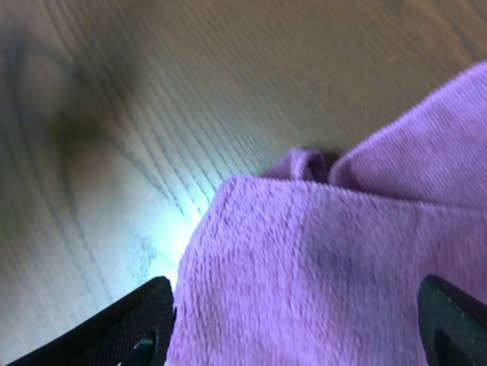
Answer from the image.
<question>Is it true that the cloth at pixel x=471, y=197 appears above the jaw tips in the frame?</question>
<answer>Yes.</answer>
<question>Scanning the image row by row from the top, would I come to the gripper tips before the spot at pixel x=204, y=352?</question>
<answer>Yes.</answer>
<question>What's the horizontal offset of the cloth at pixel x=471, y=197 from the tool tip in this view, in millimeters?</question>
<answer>95 millimeters to the right, roughly.</answer>
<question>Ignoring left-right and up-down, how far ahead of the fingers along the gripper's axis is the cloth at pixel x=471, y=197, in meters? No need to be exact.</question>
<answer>The cloth at pixel x=471, y=197: 0.08 meters.</answer>
